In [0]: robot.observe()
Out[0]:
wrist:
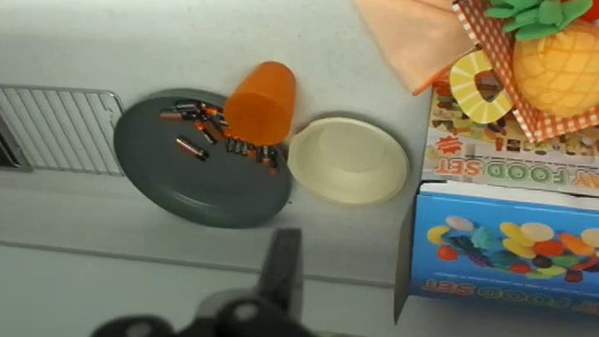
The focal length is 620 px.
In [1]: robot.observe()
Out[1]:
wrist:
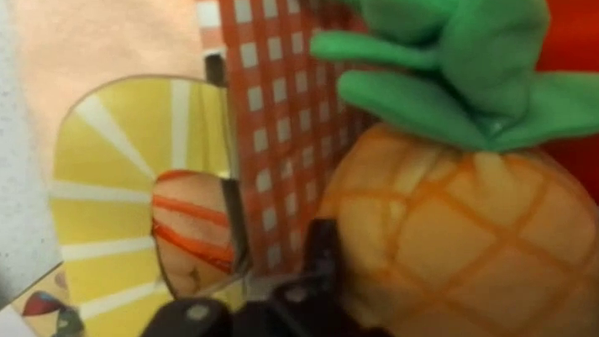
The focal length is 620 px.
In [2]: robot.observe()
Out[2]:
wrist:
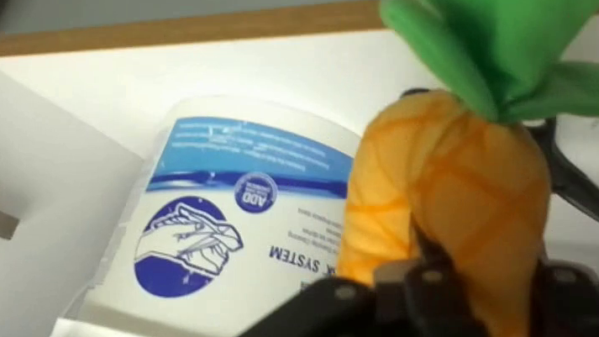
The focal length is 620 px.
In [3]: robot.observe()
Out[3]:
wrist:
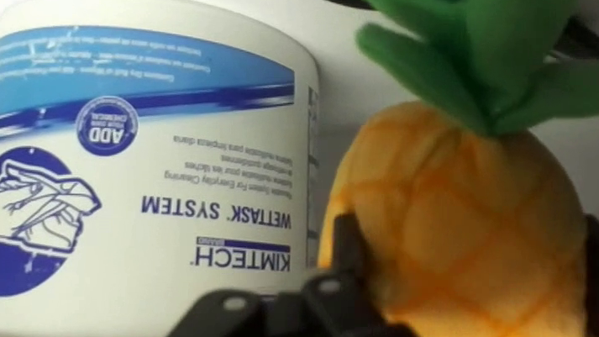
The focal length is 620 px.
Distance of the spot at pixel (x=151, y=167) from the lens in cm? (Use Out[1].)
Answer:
roughly 15.2 centimeters
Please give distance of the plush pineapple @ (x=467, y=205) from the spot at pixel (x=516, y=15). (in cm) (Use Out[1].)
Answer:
roughly 4.3 centimeters
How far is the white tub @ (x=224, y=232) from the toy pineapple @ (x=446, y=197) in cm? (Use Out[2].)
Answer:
roughly 19.5 centimeters
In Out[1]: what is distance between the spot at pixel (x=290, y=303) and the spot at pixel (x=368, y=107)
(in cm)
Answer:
roughly 4.4 centimeters
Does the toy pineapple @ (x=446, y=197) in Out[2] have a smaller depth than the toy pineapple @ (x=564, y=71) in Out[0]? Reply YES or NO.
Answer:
YES
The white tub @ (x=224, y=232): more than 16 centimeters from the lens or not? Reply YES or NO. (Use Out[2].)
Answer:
YES
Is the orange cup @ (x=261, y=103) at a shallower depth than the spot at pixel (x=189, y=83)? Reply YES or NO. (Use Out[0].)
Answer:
YES
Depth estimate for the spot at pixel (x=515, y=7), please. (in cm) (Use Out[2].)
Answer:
roughly 15.4 centimeters
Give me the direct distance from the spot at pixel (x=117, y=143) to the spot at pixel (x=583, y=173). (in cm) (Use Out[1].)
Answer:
roughly 12.3 centimeters
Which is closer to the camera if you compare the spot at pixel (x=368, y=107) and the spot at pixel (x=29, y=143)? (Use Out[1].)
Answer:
the spot at pixel (x=368, y=107)
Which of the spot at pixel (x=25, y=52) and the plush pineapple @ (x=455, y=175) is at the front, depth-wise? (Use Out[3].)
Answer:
the plush pineapple @ (x=455, y=175)
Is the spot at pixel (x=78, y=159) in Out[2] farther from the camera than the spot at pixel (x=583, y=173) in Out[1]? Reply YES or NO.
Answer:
YES
